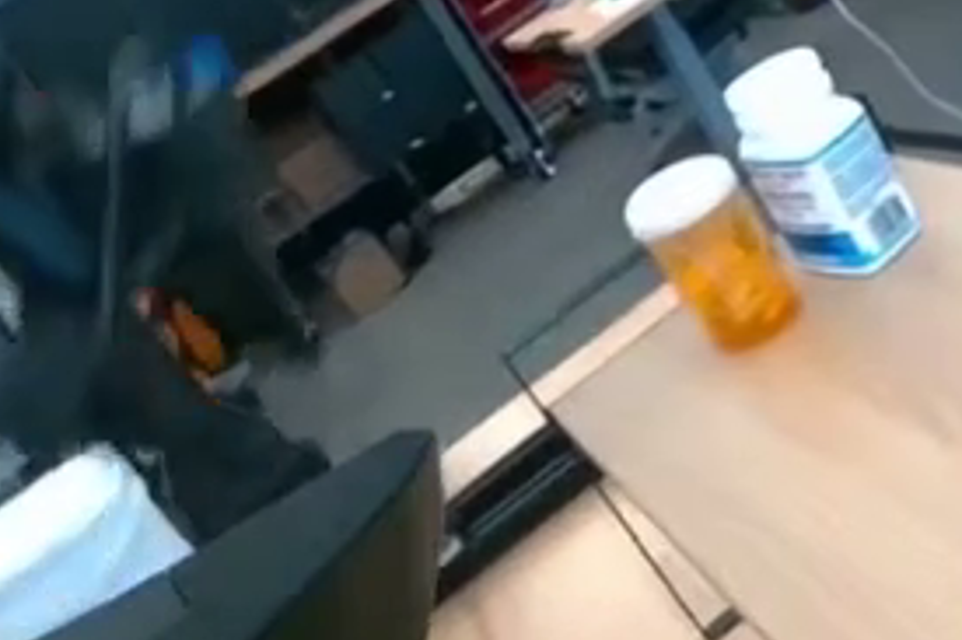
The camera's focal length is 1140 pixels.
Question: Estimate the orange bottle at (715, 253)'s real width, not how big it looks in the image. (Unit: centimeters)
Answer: 4.3 centimeters

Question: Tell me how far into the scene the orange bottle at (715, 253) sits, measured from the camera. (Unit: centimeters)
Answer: 43.2 centimeters

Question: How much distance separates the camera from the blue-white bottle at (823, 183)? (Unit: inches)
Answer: 16.9 inches

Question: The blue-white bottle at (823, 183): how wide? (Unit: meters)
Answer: 0.051 meters

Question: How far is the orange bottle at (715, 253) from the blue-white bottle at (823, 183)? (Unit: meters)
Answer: 0.049 meters

